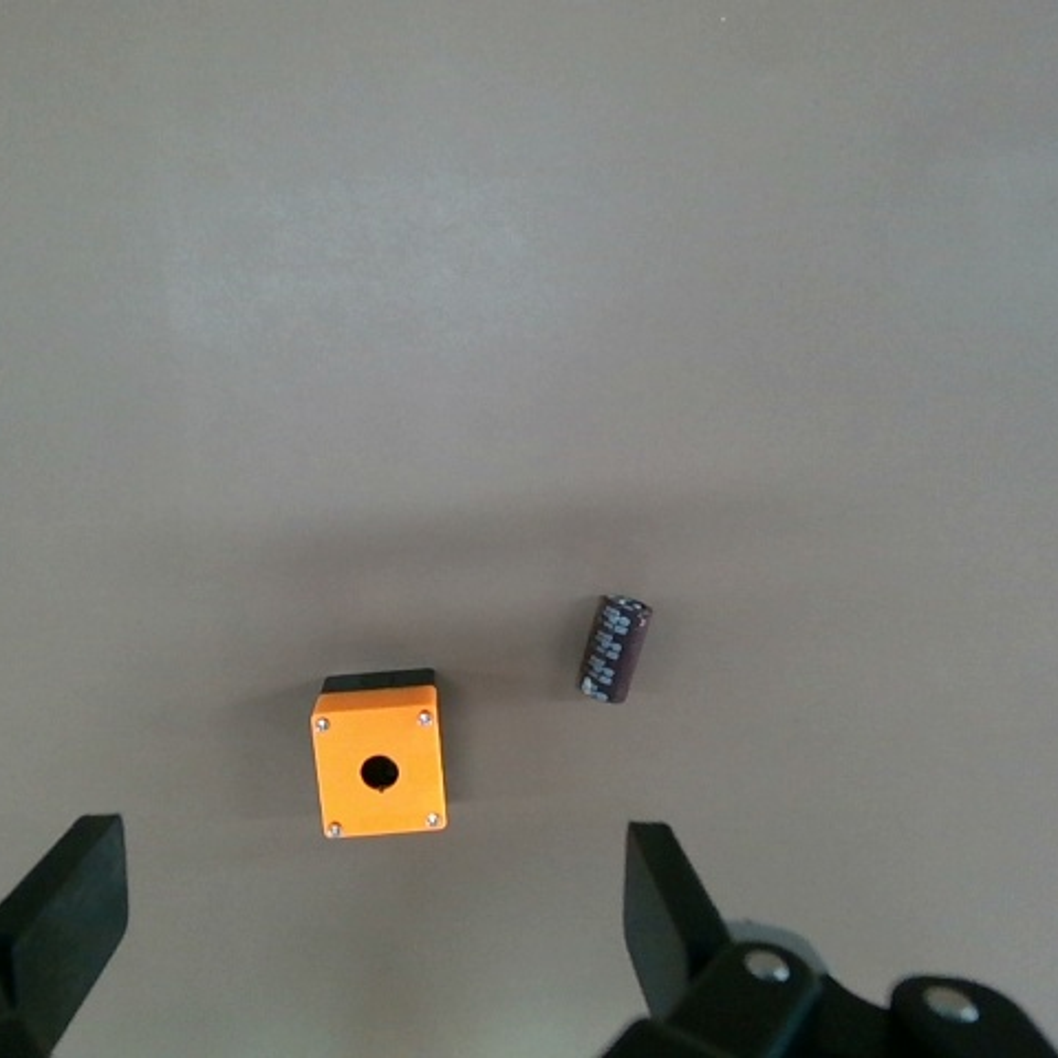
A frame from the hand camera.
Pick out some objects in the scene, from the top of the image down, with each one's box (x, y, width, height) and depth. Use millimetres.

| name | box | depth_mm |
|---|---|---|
| black cylindrical capacitor | [580, 595, 72, 108] | 518 |
| orange control box | [311, 670, 136, 168] | 489 |

